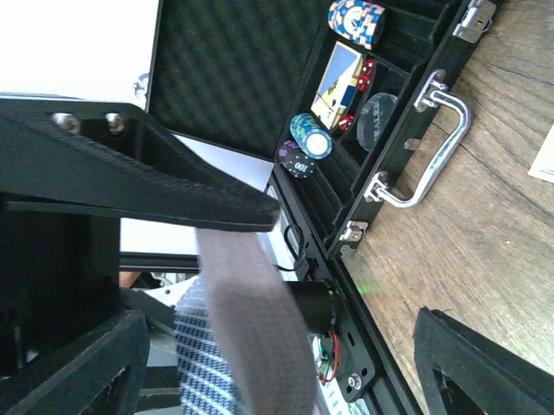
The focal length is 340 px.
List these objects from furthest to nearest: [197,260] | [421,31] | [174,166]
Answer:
1. [197,260]
2. [421,31]
3. [174,166]

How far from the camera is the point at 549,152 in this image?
7.61 inches

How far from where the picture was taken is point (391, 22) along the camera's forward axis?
341 mm

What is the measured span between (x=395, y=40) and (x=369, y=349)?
0.31m

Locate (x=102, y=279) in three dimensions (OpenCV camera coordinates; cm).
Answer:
(-7.6, 3.2, 14.8)

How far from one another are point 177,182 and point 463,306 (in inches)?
9.83

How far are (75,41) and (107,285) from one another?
0.43 m

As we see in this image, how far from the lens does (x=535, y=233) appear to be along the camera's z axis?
0.21 meters

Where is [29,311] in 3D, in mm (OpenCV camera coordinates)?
(-83, 35, 113)

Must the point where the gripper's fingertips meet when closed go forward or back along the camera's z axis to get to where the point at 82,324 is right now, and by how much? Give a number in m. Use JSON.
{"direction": "forward", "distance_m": 0.033}

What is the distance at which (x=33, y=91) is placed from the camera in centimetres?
46.7

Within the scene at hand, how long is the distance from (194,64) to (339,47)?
0.19 metres

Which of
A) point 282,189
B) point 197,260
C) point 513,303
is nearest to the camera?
point 513,303

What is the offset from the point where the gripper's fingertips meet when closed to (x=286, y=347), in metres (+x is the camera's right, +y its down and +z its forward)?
(0.001, -0.008, -0.031)

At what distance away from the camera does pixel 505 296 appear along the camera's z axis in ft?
0.74

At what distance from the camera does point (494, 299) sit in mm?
233

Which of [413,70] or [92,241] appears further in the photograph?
[413,70]

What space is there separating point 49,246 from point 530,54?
0.979ft

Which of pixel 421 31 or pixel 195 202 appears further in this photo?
pixel 421 31

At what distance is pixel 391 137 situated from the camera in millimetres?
297

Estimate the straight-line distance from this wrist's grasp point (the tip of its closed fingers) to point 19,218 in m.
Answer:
0.08

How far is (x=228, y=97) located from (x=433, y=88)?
0.29 m

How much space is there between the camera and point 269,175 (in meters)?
0.65

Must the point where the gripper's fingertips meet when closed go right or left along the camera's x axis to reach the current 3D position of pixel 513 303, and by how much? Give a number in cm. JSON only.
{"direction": "right", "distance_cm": 15.7}

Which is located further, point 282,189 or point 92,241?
point 282,189

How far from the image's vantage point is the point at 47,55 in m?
0.44

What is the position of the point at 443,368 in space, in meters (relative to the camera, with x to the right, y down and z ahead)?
(0.039, 0.038, 0.078)
